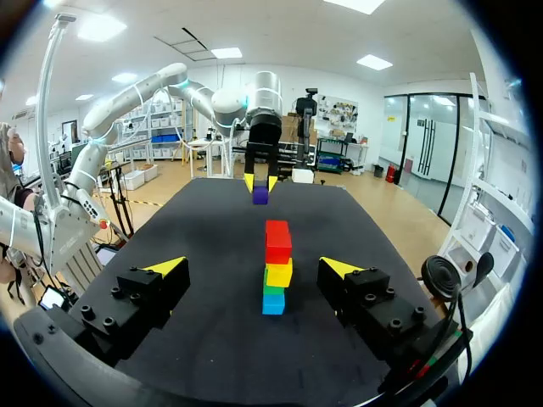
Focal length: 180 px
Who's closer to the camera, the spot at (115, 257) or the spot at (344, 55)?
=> The spot at (115, 257)
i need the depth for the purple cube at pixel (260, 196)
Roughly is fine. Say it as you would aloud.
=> Thirty-seven centimetres
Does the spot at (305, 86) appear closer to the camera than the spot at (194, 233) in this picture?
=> No
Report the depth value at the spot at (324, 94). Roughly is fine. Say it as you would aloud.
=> Three hundred eighty-two centimetres
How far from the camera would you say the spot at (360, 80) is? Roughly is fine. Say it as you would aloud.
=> Three hundred fifty-one centimetres
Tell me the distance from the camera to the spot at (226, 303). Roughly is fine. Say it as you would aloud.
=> Twenty-four centimetres
